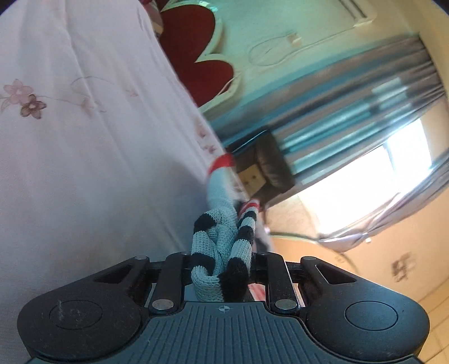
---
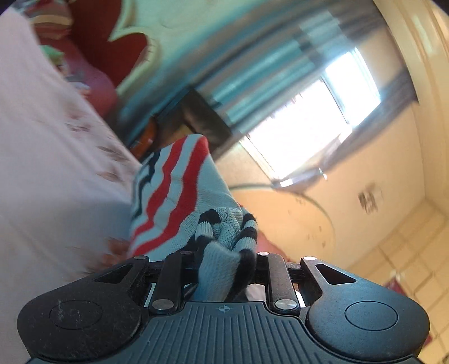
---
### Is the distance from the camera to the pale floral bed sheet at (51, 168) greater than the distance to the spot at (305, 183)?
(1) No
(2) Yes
1

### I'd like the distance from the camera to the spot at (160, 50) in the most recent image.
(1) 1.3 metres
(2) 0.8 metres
1

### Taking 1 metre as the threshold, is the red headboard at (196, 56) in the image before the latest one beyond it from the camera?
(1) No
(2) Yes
2

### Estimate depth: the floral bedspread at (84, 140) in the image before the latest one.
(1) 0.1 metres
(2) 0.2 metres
1

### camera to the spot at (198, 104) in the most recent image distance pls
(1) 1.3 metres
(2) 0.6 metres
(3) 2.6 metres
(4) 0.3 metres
1

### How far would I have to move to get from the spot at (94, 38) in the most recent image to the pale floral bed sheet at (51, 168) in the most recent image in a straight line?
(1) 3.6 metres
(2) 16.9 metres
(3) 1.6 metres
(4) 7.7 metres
3

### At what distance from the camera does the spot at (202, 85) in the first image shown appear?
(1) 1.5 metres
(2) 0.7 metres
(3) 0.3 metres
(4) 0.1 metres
1

